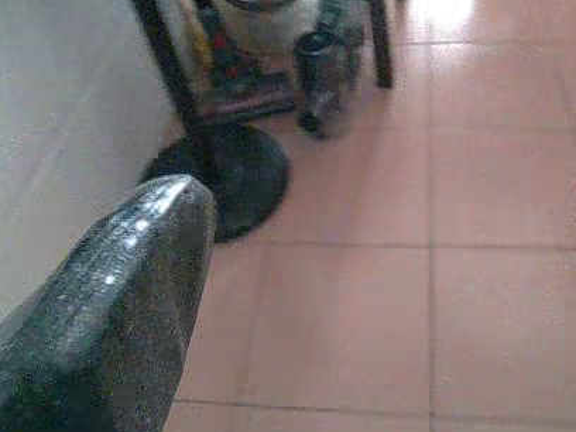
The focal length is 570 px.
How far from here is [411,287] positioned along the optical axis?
89.5 cm

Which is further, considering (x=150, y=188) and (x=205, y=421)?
(x=205, y=421)

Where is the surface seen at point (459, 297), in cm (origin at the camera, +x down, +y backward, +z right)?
(12.4, -87.0, 26.4)

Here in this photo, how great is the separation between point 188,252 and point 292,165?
1.001 m

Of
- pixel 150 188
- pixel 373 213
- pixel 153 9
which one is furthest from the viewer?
pixel 373 213

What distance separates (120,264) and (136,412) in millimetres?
18

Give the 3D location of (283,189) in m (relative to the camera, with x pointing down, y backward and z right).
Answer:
(-0.048, -1.035, -0.007)

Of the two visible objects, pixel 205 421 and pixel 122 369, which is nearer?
pixel 122 369

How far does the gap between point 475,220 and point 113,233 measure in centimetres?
91.9

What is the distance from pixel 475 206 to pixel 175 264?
0.925 metres

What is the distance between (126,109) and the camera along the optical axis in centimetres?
102.8

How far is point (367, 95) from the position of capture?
3.821 feet

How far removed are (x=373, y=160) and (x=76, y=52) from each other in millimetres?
528

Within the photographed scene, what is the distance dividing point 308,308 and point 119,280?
0.854 metres

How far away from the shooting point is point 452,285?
0.882 meters

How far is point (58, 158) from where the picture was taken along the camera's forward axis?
869 millimetres

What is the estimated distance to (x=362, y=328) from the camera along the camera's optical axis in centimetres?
87.9

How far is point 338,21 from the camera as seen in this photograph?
105.8 cm

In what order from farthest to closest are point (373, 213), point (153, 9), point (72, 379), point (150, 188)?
point (373, 213) → point (153, 9) → point (150, 188) → point (72, 379)

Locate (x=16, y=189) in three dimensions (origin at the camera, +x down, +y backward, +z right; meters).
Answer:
(-0.036, -0.791, -0.357)

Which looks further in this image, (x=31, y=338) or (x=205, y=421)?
(x=205, y=421)

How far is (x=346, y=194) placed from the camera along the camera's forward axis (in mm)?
1021

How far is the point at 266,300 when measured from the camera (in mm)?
935
